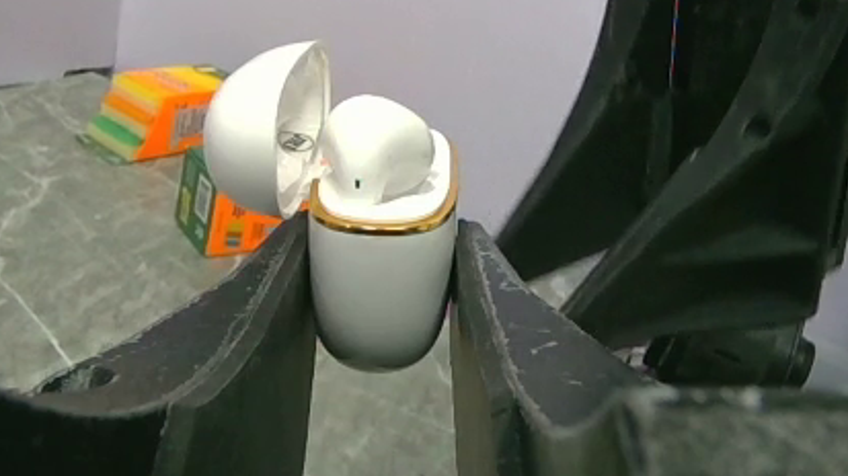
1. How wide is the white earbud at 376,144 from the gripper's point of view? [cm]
1.7 cm
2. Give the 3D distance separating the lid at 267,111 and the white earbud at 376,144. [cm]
2.2 cm
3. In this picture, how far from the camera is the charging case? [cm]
11.4 cm
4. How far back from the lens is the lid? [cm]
12.9 cm
